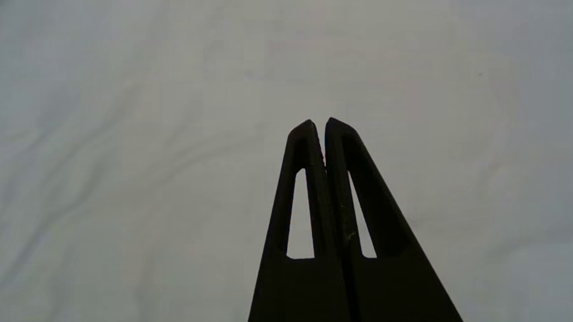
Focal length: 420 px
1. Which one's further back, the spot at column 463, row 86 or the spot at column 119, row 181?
The spot at column 463, row 86
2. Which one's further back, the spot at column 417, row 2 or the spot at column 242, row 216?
The spot at column 417, row 2
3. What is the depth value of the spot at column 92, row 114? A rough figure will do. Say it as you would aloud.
Thirty-six centimetres
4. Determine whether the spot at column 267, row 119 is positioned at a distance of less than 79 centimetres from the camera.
Yes
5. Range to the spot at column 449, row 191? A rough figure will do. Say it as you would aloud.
Thirty-two centimetres
